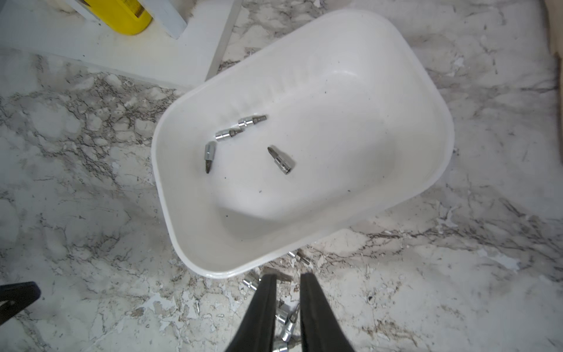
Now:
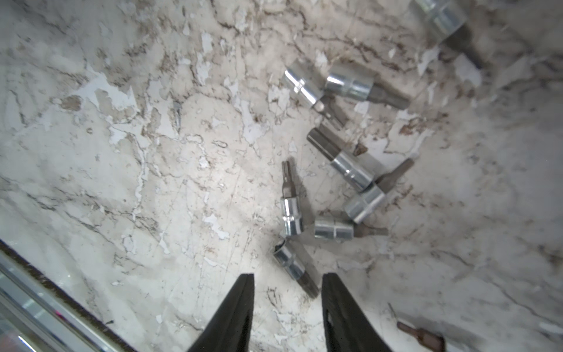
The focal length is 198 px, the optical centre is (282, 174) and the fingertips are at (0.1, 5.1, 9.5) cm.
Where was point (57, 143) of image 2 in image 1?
[124, 339]
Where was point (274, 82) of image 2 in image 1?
[240, 281]
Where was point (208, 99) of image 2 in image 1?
[212, 294]
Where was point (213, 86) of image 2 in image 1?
[214, 288]
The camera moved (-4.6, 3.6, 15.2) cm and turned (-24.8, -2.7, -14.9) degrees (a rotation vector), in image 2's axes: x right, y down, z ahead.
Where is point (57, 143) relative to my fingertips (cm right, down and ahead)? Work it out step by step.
Same point in image 1: (124, 339)
Lens distortion: small
With the camera's turn undone = (124, 339) rotated by (24.8, 2.7, 14.9) degrees = (144, 192)
Disparity in x = 144 - 57 = 87 px
Pixels from centre = 144 - 282 = -138 px
Depth = (focal length * move right - pixels from centre * move ahead) / disparity = (198 * (-4.6) - (-138) * 15.2) / 87 = (-910.8 - (-2097.6)) / 87 = 1186.8 / 87 = 13.6 cm
Right of the camera: about -15.6 cm
Down from the camera: about -2.0 cm
Offset = (right, down, depth) - fingertips = (-15.6, -2.0, 13.6) - (0.1, 5.1, 9.5) = (-15.7, -7.1, 4.1) cm
Would closing now pinch that exact spot? no
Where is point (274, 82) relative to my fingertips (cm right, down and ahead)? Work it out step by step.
Same point in image 1: (240, 281)
Lens distortion: small, but non-square pixels can throw off triangulation
Estimated depth: about 9.4 cm
Right of the camera: about -0.4 cm
Down from the camera: about -4.1 cm
Offset = (right, down, depth) - fingertips = (-0.4, -4.1, 9.4) - (0.1, 5.1, 9.5) = (-0.5, -9.2, -0.1) cm
Would closing now pinch that exact spot? no
